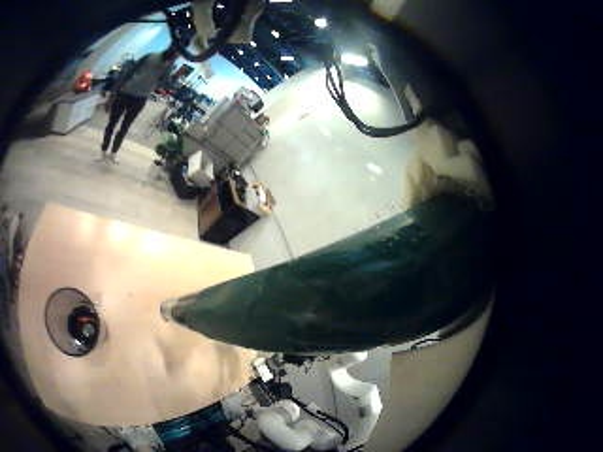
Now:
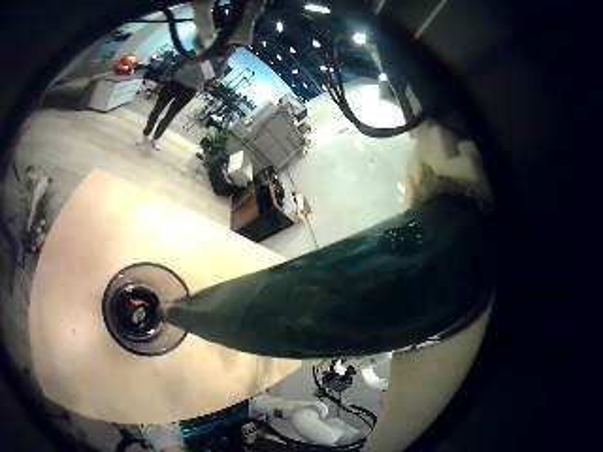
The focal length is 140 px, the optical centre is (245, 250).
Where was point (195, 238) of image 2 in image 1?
[137, 252]
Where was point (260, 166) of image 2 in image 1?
[221, 164]
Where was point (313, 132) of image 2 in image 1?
[272, 122]
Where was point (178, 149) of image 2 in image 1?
[137, 159]
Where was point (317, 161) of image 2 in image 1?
[278, 150]
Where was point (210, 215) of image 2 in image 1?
[175, 221]
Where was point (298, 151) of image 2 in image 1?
[258, 143]
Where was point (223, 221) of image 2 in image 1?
[189, 226]
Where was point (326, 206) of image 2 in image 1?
[290, 195]
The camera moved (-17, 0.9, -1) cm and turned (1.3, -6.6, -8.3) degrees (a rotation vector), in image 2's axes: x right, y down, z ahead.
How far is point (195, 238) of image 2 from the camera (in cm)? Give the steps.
In image 1: (137, 252)
Lens distortion: too large to triangulate
Depth: about 52.7 cm
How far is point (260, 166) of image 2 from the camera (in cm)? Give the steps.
In image 1: (221, 164)
Lens distortion: too large to triangulate
Depth: about 201.1 cm
